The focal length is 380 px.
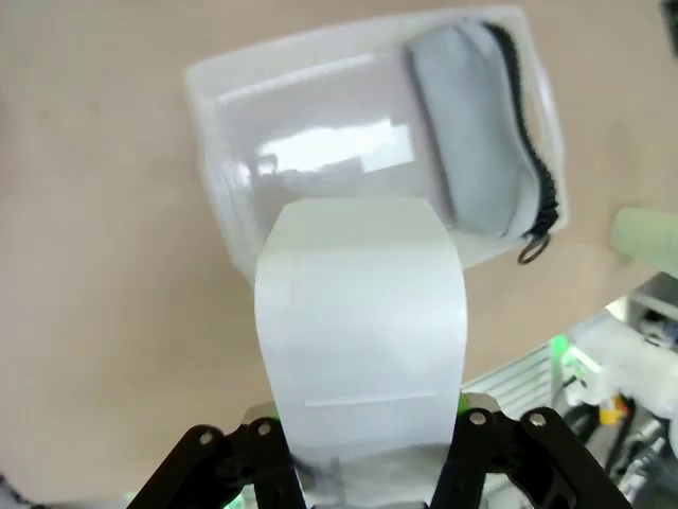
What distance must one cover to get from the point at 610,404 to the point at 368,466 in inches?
33.62

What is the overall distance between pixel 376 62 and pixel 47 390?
1.617ft

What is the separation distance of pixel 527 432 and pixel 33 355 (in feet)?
1.472

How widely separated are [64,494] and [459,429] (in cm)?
55.7

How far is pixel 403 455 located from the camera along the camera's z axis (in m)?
0.094

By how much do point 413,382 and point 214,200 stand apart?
11.31 inches

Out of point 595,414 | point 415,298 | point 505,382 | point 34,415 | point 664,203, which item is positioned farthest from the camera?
point 595,414

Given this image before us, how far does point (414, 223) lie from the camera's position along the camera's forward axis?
99 millimetres

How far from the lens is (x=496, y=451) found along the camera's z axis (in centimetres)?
9.2

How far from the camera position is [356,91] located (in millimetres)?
333

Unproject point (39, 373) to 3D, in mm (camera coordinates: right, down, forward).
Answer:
(-331, 125, 320)

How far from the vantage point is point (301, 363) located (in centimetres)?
8.2

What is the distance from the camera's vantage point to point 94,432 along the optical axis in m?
0.349

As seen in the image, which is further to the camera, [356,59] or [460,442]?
[356,59]

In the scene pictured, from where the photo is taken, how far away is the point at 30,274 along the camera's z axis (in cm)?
29.8

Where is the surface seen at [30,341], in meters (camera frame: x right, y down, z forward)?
(-0.332, 0.088, 0.311)

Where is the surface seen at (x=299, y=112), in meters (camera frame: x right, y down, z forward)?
(-0.036, -0.132, 0.327)

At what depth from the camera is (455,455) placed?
88mm

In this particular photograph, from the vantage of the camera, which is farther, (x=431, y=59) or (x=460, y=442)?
(x=431, y=59)

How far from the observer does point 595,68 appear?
1.255ft

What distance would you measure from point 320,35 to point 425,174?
0.171 metres

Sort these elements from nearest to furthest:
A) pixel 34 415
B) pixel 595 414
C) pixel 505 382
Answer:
1. pixel 34 415
2. pixel 505 382
3. pixel 595 414

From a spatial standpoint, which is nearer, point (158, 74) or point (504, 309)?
point (158, 74)
